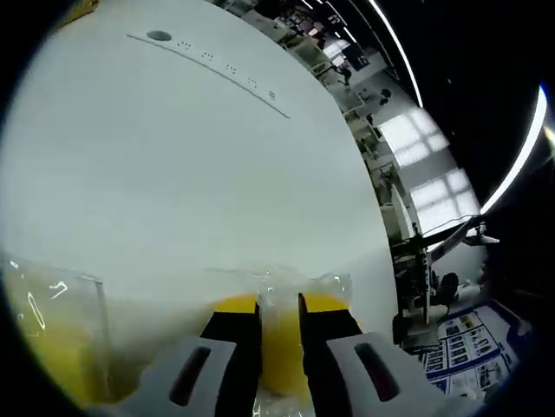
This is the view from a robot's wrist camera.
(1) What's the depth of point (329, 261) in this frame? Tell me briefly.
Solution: The depth is 21.5cm.
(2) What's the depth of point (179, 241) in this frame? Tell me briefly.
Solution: The depth is 10.0cm.
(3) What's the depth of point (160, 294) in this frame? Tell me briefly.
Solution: The depth is 7.9cm.
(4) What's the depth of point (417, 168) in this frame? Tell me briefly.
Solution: The depth is 367.3cm.
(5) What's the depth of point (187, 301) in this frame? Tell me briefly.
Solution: The depth is 9.0cm.
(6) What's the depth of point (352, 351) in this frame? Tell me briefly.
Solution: The depth is 4.6cm.
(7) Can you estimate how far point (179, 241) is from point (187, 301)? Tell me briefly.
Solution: Somewhere around 3.7cm.
